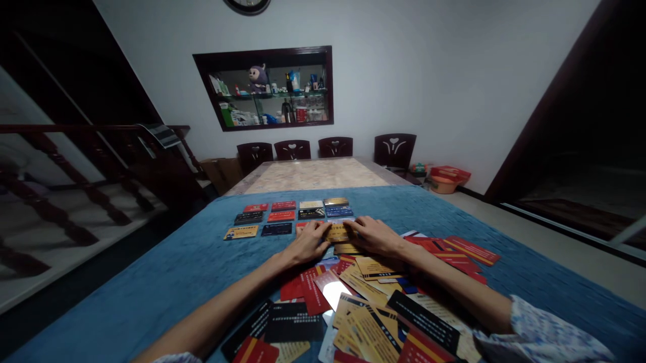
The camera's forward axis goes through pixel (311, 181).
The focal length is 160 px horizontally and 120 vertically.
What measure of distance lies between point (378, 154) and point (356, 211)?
1.57 metres

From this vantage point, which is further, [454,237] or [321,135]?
[321,135]

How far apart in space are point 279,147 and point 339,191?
140.2cm

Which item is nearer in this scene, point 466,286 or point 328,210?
point 466,286

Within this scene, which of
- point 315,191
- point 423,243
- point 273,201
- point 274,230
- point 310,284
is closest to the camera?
point 310,284

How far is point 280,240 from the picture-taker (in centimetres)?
42.7

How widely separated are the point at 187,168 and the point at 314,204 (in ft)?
6.24

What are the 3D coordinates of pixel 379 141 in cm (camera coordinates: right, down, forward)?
(79.4, -61.9, 184.9)

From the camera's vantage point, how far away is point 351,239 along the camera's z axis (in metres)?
0.39

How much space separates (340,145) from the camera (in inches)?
74.02

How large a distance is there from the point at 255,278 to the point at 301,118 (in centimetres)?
196.1

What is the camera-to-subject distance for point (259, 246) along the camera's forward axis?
410mm

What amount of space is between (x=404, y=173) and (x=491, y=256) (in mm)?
1725

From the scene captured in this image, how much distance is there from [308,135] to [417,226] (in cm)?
168.4

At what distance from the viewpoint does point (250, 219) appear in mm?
523

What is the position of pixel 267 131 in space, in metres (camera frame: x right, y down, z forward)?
(-0.534, -0.809, 1.927)

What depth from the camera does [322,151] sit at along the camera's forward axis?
189.9 cm

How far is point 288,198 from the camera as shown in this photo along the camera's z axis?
2.212ft

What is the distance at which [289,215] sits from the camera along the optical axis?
1.772 ft

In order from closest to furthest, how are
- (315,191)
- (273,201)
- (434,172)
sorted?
(273,201)
(315,191)
(434,172)

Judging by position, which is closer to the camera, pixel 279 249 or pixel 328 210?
pixel 279 249

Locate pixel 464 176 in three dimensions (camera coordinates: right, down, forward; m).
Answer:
(1.863, -0.079, 1.930)

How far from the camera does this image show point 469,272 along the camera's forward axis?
12.12 inches
